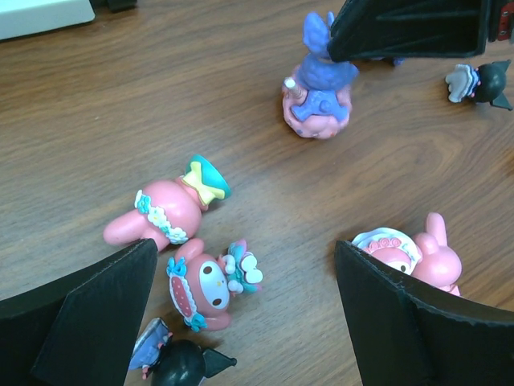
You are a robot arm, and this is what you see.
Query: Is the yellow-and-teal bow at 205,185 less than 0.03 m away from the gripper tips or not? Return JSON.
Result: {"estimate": false}
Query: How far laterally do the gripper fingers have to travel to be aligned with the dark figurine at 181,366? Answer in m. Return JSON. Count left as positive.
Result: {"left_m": 0.039}
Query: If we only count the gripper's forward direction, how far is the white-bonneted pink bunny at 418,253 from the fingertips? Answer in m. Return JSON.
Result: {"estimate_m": 0.038}
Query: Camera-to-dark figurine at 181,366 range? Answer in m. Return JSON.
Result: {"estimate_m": 0.180}
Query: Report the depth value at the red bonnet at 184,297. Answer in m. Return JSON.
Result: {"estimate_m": 0.183}
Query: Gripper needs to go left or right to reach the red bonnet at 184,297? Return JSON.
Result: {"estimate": "left"}
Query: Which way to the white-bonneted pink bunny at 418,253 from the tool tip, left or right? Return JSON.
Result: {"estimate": "right"}
